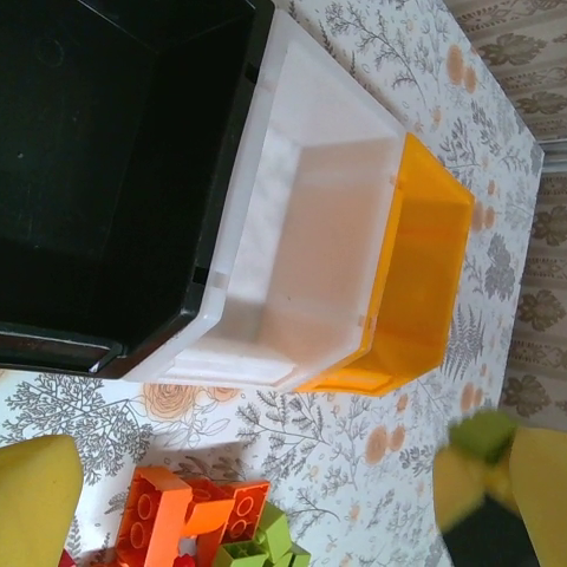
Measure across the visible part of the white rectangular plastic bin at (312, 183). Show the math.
Actual span ~ 18.2 cm
Edge pixels: (231, 387), (356, 83)
Span in pixels = sqrt((356 - 231)**2 + (387 - 83)**2) = 329 px
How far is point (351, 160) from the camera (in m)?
0.300
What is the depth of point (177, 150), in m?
0.213
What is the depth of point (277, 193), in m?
0.319
